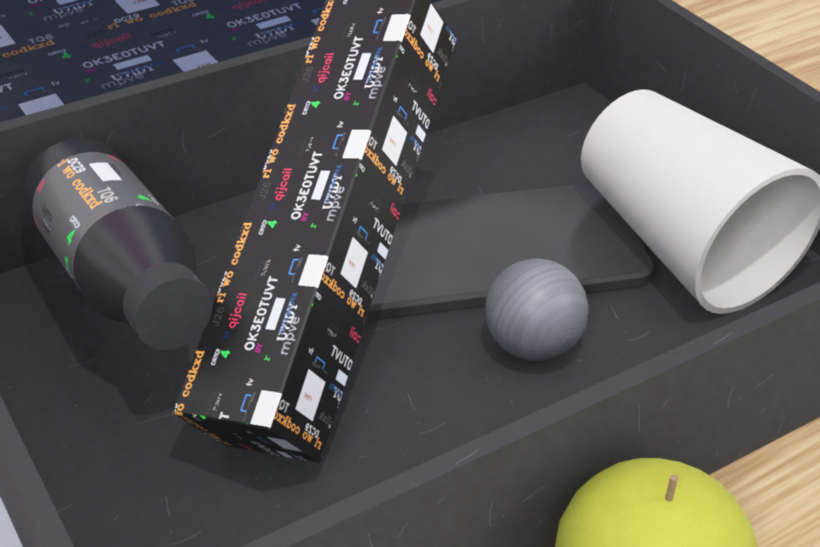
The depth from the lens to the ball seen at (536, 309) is 48.5 cm.
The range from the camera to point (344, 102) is 47.8 cm.
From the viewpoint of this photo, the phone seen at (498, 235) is 56.6 cm away.
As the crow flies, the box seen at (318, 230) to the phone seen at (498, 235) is 13.5 cm.
